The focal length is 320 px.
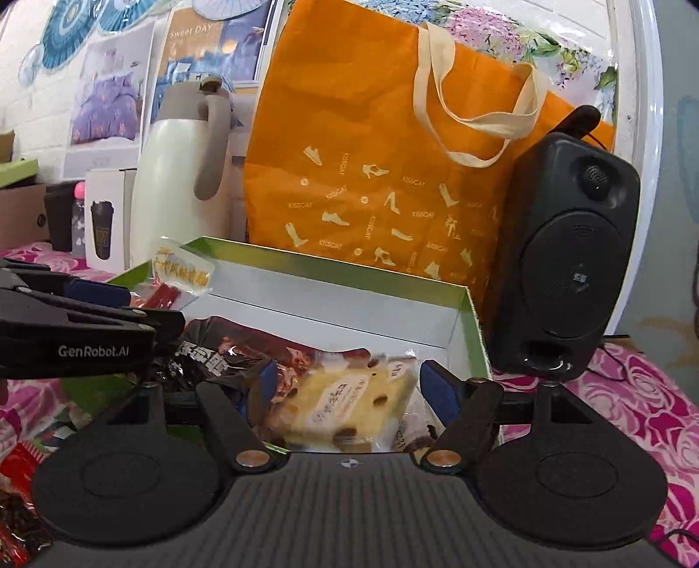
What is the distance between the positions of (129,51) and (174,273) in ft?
1.539

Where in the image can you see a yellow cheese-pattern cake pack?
[350,402]

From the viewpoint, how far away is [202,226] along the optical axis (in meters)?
0.321

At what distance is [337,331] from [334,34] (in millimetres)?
284

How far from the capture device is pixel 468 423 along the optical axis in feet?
0.225

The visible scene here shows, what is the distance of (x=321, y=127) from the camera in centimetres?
29.0

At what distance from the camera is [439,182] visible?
31.0 centimetres

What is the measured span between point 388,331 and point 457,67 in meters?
0.278

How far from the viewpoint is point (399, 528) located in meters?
0.039

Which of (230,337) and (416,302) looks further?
(416,302)

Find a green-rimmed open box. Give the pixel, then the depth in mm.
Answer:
(474, 323), 221 mm

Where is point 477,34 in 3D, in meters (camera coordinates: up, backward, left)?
(0.300, -0.285, -0.153)

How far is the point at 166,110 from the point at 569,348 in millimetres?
490

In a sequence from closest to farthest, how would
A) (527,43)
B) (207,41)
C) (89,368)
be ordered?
1. (89,368)
2. (527,43)
3. (207,41)

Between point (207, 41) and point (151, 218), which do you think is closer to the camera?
point (151, 218)

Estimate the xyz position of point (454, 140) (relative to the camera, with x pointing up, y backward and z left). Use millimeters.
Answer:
(133, -272, -95)

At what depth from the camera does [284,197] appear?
311 millimetres

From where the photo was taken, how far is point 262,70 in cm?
34.2

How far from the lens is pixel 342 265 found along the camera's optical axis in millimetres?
293
